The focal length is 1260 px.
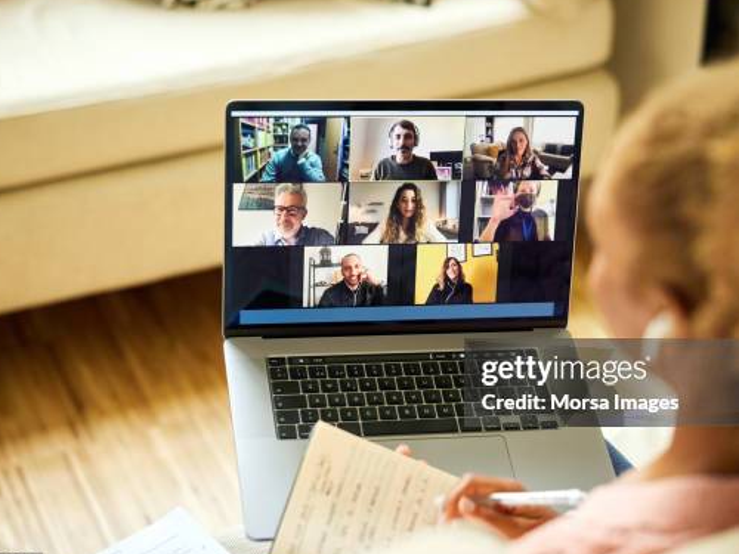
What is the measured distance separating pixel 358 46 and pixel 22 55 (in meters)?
0.52

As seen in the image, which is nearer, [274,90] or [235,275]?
[235,275]

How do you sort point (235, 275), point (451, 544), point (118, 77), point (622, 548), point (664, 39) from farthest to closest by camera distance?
point (664, 39), point (118, 77), point (235, 275), point (622, 548), point (451, 544)

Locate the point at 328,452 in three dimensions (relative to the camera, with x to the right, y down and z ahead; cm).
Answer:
(-3, 15, 104)

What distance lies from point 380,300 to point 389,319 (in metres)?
0.02

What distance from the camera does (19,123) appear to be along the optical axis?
1860mm

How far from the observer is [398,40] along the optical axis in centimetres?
206

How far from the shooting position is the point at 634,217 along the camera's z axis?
0.70m

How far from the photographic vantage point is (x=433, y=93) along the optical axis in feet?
7.00

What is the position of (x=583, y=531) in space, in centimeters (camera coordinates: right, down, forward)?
(13, 16, 78)

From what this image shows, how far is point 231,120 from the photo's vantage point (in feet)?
3.98

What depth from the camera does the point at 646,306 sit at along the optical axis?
2.45ft

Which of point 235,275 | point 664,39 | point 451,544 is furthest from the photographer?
point 664,39

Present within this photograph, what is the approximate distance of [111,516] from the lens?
5.90 ft

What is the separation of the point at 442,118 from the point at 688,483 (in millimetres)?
585

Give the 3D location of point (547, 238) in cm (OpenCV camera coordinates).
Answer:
(18, -4, 128)

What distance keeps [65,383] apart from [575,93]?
3.34 feet

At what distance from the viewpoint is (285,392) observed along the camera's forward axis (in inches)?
48.8

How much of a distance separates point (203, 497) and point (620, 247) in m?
1.23

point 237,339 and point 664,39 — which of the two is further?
point 664,39

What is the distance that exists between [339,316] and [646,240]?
0.62m

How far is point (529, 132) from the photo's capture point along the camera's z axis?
126cm
